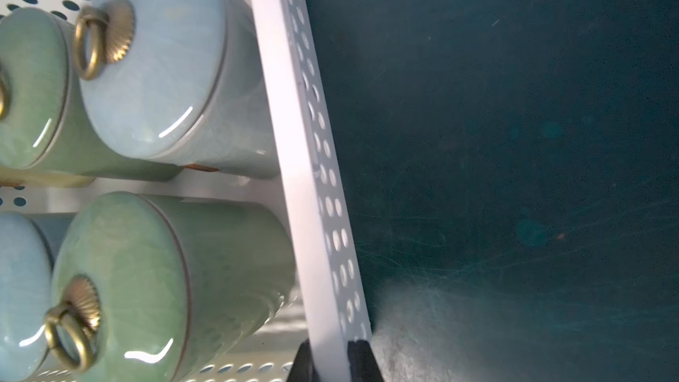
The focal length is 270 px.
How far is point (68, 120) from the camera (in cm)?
13.3
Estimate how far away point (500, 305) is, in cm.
13.4
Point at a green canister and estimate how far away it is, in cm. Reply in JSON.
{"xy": [173, 274], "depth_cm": 10.1}
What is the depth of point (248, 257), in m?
0.132
